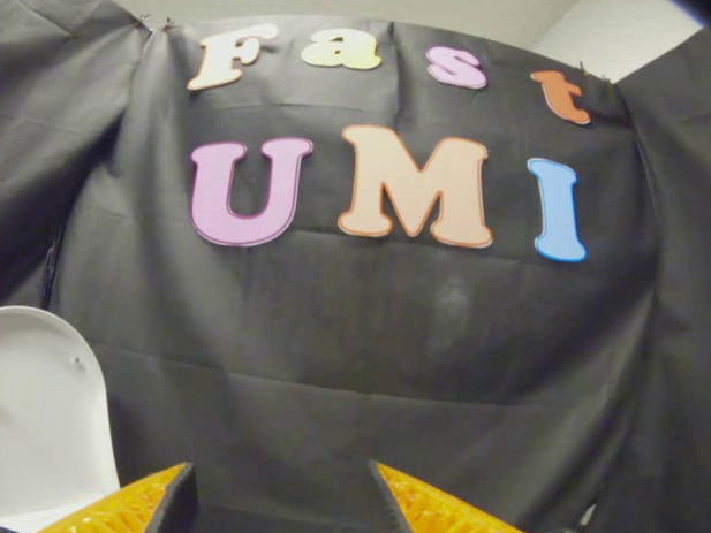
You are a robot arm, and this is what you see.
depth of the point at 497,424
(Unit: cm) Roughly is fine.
69 centimetres
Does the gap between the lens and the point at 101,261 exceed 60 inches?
No
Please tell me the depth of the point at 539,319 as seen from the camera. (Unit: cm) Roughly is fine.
75 centimetres
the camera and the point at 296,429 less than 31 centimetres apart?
No
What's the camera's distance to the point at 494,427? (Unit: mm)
691 millimetres
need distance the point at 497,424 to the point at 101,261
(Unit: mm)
1002 millimetres
